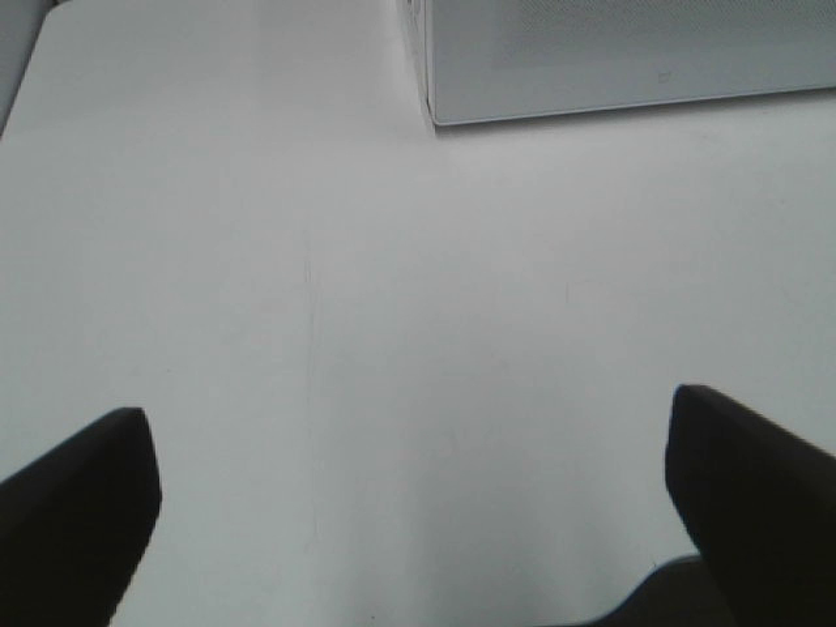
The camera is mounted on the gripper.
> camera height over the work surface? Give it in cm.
36.2cm
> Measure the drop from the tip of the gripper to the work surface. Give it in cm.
24.5cm
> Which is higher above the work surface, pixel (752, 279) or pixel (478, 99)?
pixel (478, 99)
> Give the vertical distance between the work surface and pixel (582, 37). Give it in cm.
8.9cm
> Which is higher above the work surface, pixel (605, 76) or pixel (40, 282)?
pixel (605, 76)
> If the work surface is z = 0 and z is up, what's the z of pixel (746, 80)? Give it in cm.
3.3cm
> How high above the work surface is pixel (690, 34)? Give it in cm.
8.0cm
